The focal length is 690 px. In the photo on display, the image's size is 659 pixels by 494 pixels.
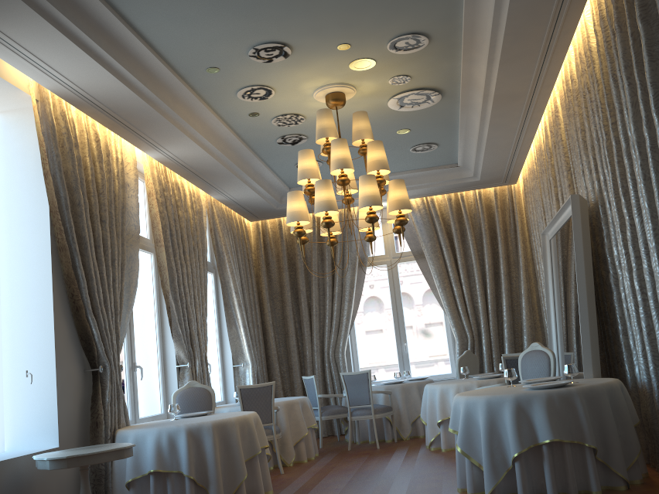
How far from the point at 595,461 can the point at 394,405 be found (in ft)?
16.9

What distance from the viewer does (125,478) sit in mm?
6406

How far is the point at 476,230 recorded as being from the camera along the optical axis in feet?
40.9

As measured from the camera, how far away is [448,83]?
8041mm

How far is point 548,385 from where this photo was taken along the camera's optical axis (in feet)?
18.2

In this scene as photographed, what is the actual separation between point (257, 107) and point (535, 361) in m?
4.28

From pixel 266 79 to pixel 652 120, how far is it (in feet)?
13.1

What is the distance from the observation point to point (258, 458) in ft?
23.1

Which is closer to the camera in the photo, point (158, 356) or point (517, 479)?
point (517, 479)

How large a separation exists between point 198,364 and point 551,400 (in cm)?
522

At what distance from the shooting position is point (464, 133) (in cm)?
976

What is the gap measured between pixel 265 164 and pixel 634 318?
604 centimetres

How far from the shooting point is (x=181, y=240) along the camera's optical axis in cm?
956

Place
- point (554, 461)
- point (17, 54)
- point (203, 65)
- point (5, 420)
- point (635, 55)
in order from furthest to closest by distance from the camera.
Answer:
point (203, 65) → point (5, 420) → point (17, 54) → point (554, 461) → point (635, 55)

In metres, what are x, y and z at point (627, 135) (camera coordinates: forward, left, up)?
(5.68, -2.49, 0.93)

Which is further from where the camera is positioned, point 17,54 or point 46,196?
point 46,196

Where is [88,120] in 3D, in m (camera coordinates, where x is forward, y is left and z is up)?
(7.55, 2.63, 1.38)

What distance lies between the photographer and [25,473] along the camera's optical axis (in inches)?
226

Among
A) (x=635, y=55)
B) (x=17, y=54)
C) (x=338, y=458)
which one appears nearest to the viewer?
(x=635, y=55)

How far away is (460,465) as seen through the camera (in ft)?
19.9

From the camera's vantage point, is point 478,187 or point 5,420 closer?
point 5,420

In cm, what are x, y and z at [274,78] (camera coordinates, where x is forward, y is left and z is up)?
(740, 59, 181)

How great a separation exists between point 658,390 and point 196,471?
413 centimetres
